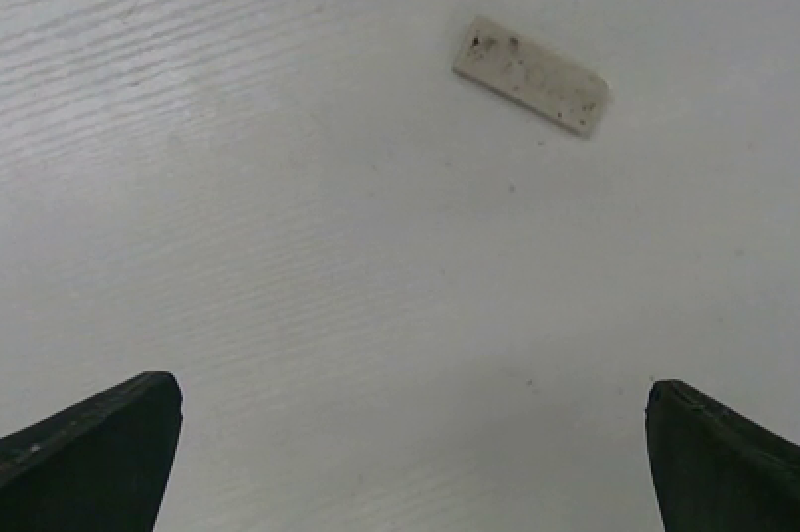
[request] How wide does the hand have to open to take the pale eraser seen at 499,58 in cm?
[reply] 2.1 centimeters.
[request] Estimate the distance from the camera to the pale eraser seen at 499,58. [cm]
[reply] 27.0 centimeters.
